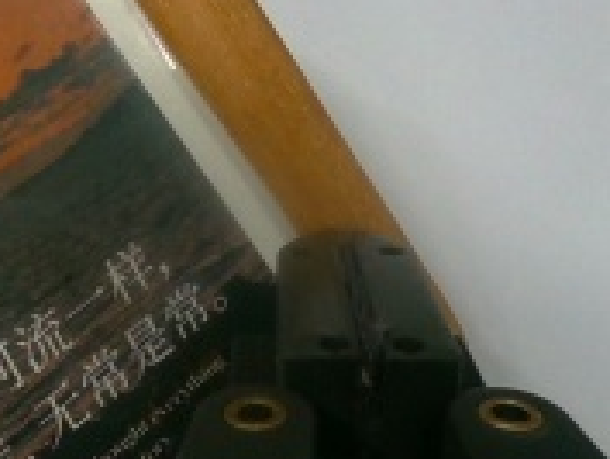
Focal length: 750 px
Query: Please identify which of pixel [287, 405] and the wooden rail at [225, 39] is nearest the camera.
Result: Pixel [287, 405]
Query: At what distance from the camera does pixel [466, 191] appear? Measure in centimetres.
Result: 15.8 cm
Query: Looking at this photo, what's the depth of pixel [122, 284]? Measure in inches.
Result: 4.8 in
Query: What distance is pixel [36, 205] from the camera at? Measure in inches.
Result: 4.7 in
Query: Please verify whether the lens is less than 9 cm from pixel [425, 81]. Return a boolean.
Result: False
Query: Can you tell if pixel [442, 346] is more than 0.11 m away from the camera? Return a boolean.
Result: False
